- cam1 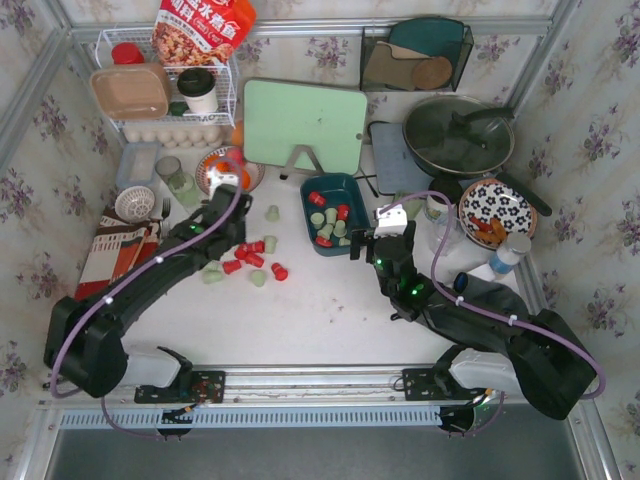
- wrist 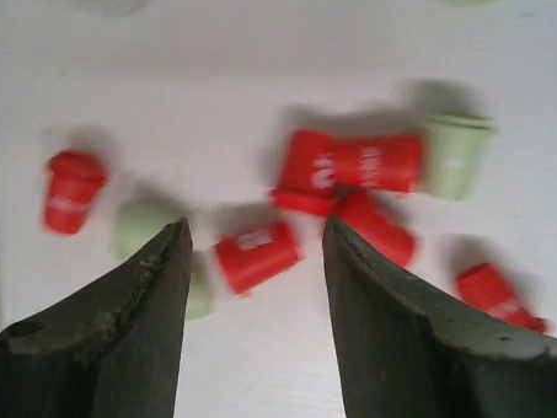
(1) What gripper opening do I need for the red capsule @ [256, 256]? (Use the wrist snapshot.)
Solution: 2.8 cm
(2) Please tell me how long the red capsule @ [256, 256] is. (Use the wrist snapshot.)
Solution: 4.2 cm
